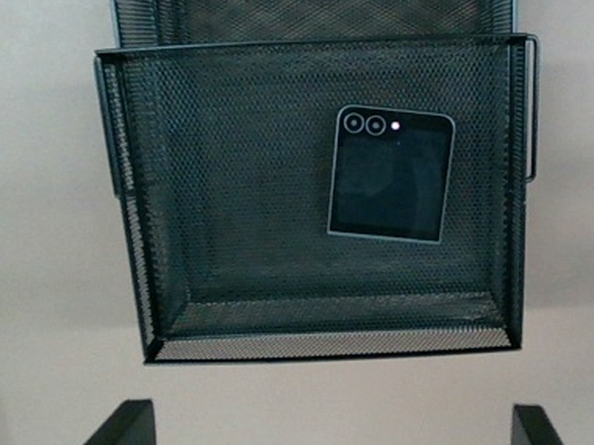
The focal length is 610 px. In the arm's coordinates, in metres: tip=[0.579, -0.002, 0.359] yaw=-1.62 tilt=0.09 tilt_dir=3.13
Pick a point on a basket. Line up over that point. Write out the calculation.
Basket: at (241, 283)
Going straight down, the gripper lands at: (357, 220)
Gap right in the image: about -0.108 m
Gap up in the image: about -0.093 m
Image right, in the arm's axes = (cos(yaw), sin(yaw)) = (cos(-1.62), sin(-1.62)) = (-0.049, -0.999)
Image up, in the arm's axes = (-sin(yaw), cos(yaw)) = (0.999, -0.049)
Move = gap right * image right + gap up * image up = -0.108 * (-0.049, -0.999) + (-0.093) * (0.999, -0.049) = (-0.088, 0.112) m
Target = tip + move = (0.579, -0.002) + (-0.088, 0.112) = (0.491, 0.110) m
Distance to move = sqrt((-0.088)^2 + 0.112^2) = 0.142 m
Lined up to begin with (within 0.02 m)? 0.142 >= 0.02, so no
